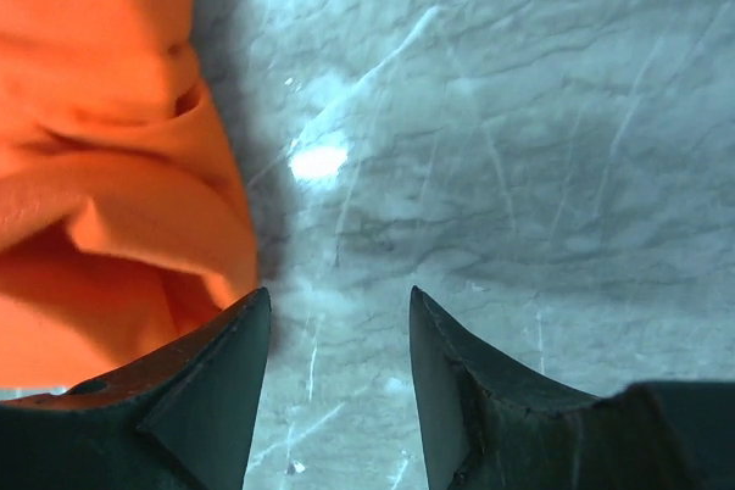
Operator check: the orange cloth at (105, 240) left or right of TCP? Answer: Left
